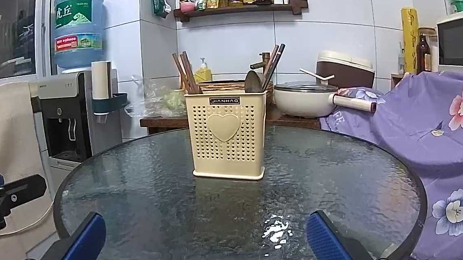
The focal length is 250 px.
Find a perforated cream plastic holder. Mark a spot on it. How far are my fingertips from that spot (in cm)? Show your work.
Where the fingertips would meet: pixel (206, 209), depth ≈ 12.9 cm
Perforated cream plastic holder: pixel (226, 121), depth ≈ 42.8 cm
Ahead = object depth − fingertip depth = 42.8 − 12.9 = 29.9 cm
Right of the fingertips ≈ 3.6 cm
Down from the fingertips ≈ -6.9 cm
Straight-line distance = √(ahead² + right² + down²) = √(29.9² + 3.6² + (-6.9)²) = 30.9 cm
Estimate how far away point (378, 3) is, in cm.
100.6
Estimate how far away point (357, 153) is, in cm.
53.9
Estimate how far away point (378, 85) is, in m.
1.14
